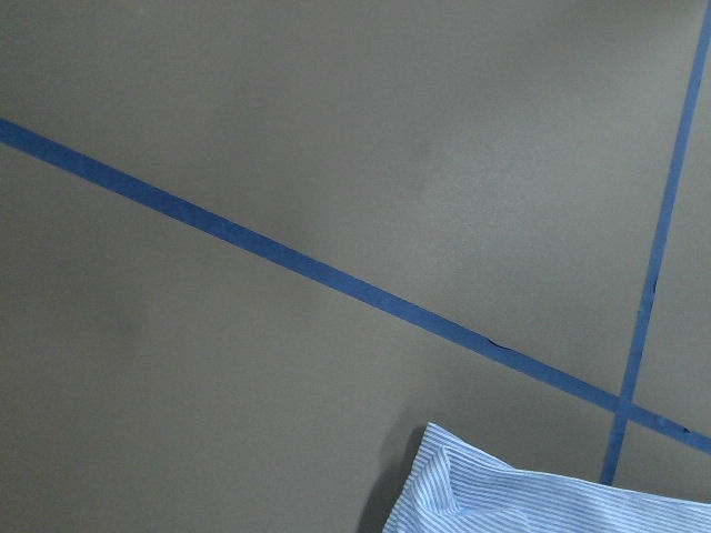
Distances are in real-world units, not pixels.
measured distance pixel (368, 81) to pixel (148, 466) = 22.0 cm.
pixel (302, 54)-pixel (39, 363) closer to camera = Pixel (39, 363).
depth reading for pixel (112, 232) = 23.3 cm.
nearest pick (pixel (148, 466), pixel (368, 81)) = Pixel (148, 466).
